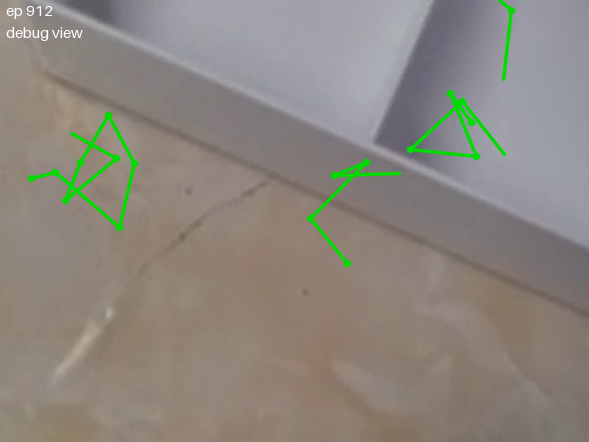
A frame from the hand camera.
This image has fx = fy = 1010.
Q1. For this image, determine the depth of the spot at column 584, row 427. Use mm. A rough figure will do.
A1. 222

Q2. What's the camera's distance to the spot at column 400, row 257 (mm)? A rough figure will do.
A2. 229

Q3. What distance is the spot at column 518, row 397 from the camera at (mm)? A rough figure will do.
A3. 222

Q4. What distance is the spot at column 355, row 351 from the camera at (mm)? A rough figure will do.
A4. 221

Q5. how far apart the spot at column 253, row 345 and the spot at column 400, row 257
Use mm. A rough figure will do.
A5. 39

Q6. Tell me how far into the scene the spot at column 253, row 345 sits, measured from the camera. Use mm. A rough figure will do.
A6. 219

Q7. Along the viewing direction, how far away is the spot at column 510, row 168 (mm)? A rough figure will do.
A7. 237

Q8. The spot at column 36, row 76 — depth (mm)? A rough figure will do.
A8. 231

